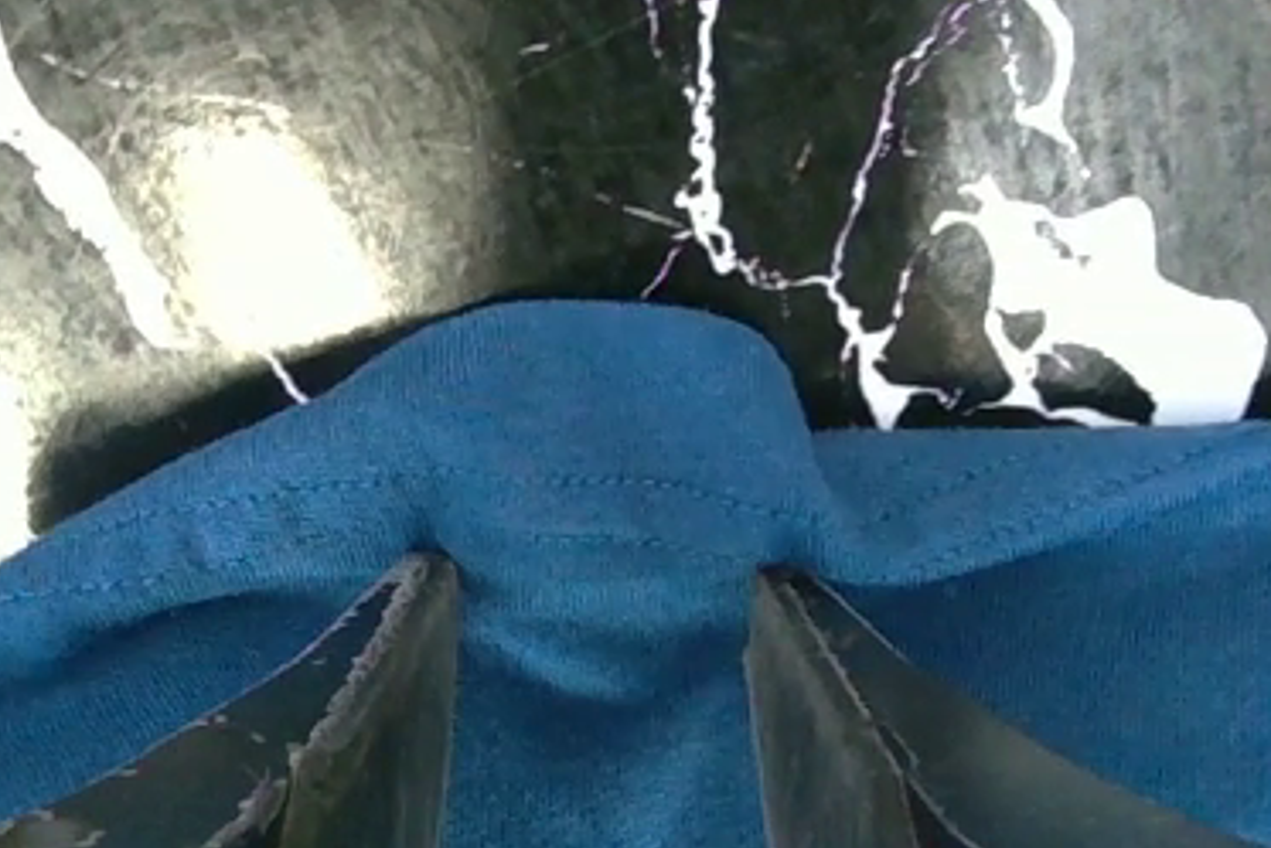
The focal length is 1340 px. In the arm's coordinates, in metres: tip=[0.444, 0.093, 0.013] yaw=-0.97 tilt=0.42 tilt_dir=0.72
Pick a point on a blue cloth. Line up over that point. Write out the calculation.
Blue cloth: at (1170, 601)
Spot straight below the gripper: (597, 586)
Gap right in the image ≈ 0.059 m
Gap up in the image ≈ 0.007 m
Image right, in the arm's axes = (cos(yaw), sin(yaw)) = (cos(-0.97), sin(-0.97)) = (0.565, -0.825)
Image up, in the arm's axes = (-sin(yaw), cos(yaw)) = (0.825, 0.565)
Move = gap right × image right + gap up × image up = 0.059 × (0.565, -0.825) + 0.007 × (0.825, 0.565) = (0.039, -0.045) m
Goal = tip + move = (0.444, 0.093) + (0.039, -0.045) = (0.483, 0.048) m
Length of the move = √(0.039² + (-0.045)²) = 0.060 m
Lined up before the move (within 0.02 m)? 0.060 ≥ 0.02, so no
